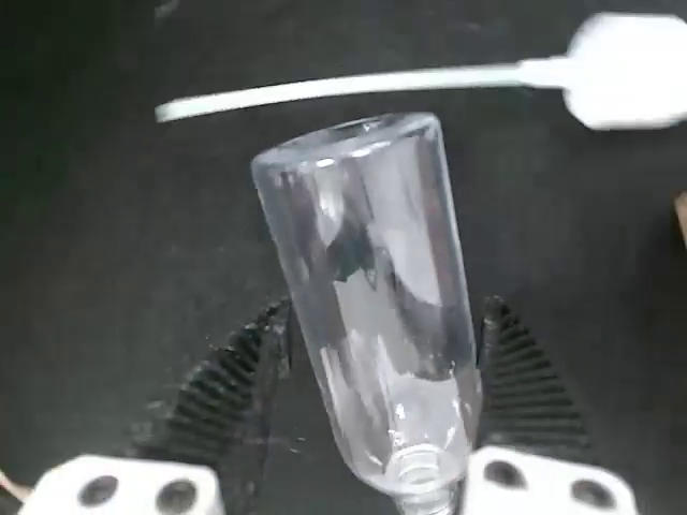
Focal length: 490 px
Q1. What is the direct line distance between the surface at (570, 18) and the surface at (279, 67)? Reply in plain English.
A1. It comes to 7.2 cm.

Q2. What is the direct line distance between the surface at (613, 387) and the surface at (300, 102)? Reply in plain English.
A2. Best guess: 13.1 cm.

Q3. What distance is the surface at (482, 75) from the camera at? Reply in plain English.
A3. The surface at (482, 75) sits about 12.4 cm away.

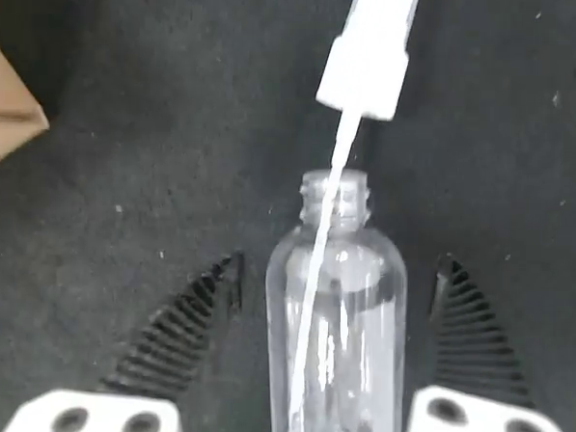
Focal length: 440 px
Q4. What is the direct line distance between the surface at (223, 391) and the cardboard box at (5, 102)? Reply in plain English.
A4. It comes to 11.8 cm.

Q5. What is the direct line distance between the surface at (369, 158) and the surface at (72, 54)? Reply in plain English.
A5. Best guess: 9.6 cm.

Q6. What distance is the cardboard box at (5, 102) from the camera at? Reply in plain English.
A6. The cardboard box at (5, 102) sits about 12.3 cm away.

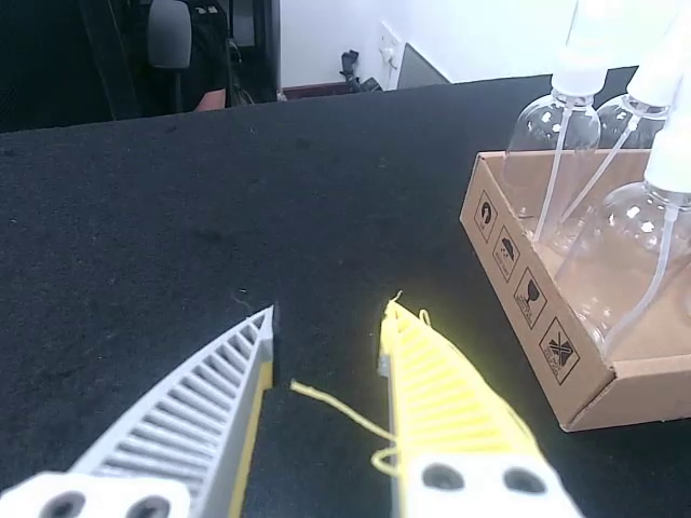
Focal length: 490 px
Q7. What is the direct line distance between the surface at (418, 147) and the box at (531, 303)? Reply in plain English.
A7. It comes to 20.9 cm.

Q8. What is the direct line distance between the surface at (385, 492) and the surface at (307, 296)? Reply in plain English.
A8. Best guess: 11.5 cm.

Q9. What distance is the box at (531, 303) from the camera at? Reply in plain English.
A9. The box at (531, 303) sits about 24.1 cm away.

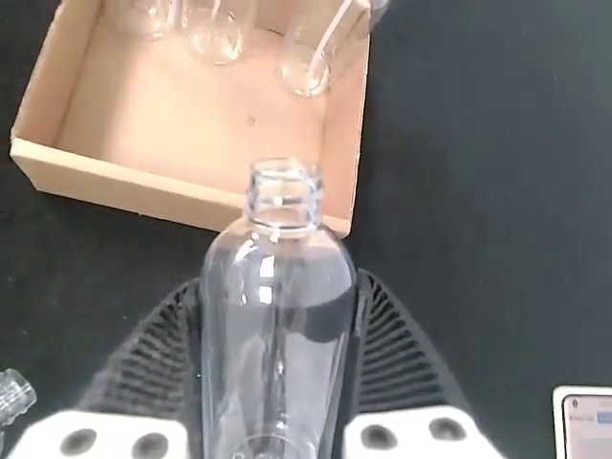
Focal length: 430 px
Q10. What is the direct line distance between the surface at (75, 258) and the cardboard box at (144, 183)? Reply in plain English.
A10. It comes to 6.3 cm.

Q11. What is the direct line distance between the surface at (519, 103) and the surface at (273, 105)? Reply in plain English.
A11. Best guess: 20.0 cm.

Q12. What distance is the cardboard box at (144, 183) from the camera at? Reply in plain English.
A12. The cardboard box at (144, 183) sits about 18.8 cm away.

